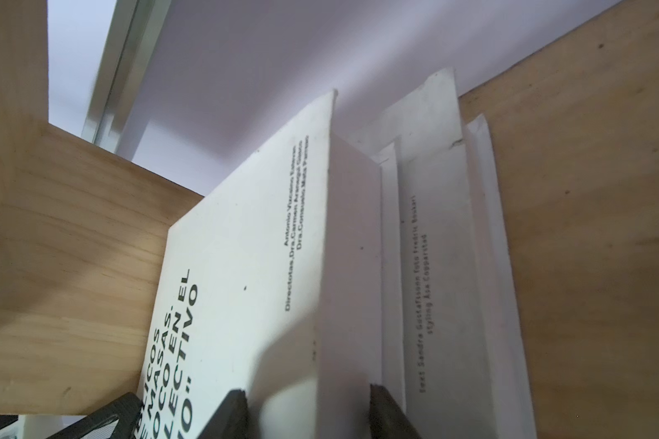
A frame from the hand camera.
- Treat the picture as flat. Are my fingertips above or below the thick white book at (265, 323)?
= below
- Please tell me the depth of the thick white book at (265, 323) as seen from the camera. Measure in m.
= 0.10
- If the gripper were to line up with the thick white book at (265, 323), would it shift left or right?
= left
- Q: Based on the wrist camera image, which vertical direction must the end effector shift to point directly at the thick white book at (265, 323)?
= up
